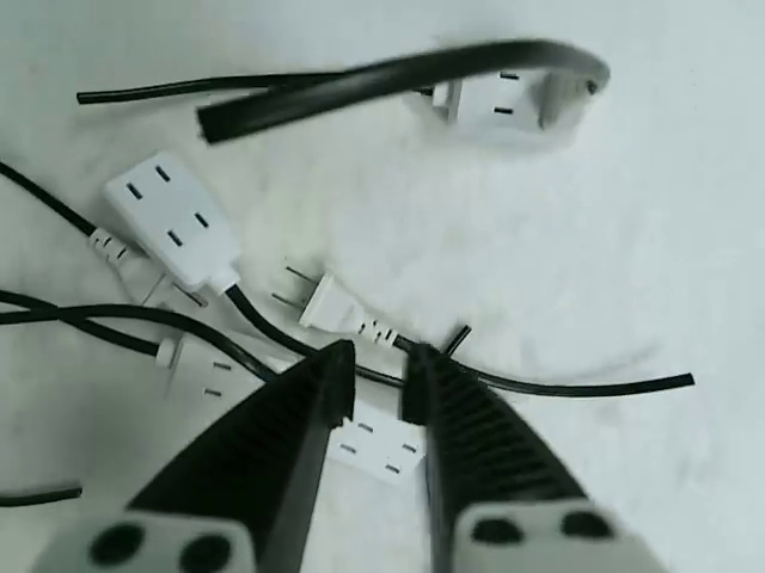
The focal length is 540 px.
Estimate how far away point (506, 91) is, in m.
0.193
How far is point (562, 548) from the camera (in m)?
0.071
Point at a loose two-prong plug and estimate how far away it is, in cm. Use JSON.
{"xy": [325, 306], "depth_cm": 21.9}
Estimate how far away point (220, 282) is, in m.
0.211
